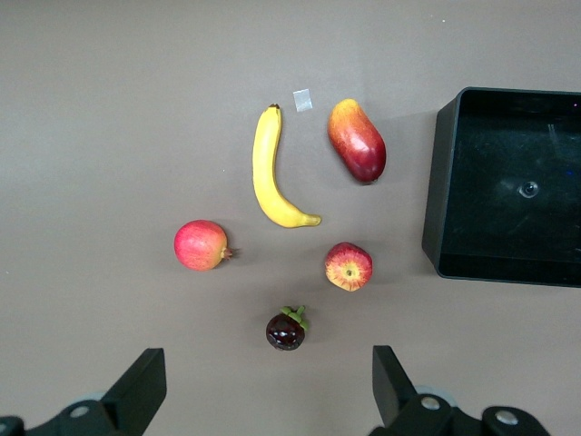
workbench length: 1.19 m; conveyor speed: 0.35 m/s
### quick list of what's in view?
A banana, a mango, a pomegranate, an apple, a dark mangosteen-like fruit with a green cap, a black bin, a small piece of tape and two black gripper fingers on a grey surface.

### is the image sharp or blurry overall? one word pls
Sharp

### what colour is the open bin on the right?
The bin is black.

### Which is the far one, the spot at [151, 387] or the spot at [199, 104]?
The farther one is the spot at [199, 104].

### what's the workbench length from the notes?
The workbench is 1.19 m long.

